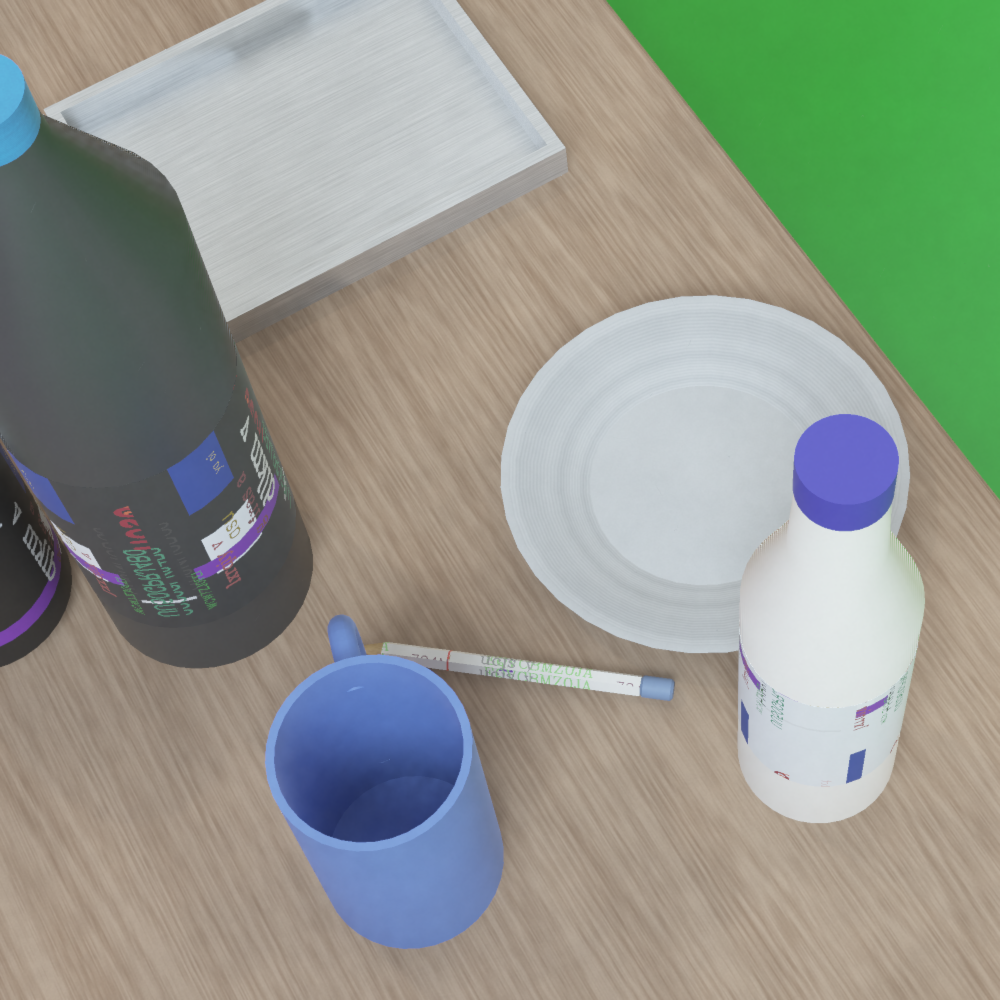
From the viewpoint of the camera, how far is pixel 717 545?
85.2 centimetres

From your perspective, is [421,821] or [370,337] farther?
[370,337]

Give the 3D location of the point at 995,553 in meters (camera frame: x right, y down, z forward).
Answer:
(0.198, 0.021, 0.844)

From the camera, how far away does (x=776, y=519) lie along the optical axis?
33.68 inches

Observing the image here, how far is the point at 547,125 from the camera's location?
94.3 cm

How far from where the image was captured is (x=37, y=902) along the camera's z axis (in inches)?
32.00

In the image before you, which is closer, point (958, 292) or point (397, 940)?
point (397, 940)

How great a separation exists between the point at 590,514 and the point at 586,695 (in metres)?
0.078

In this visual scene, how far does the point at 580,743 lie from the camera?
0.822 metres

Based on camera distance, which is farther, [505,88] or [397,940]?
[505,88]

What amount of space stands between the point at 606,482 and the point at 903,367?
2.510 ft

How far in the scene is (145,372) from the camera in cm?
67.0

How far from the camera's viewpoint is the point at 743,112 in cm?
171.0

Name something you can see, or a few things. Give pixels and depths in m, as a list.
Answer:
- pencil [529, 670]: 0.830 m
- plate [674, 459]: 0.873 m

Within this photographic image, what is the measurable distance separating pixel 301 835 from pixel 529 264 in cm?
32.3

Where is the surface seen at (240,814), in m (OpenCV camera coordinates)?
(-0.101, 0.123, 0.822)

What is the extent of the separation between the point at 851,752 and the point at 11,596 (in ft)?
1.075

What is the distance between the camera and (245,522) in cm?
77.9
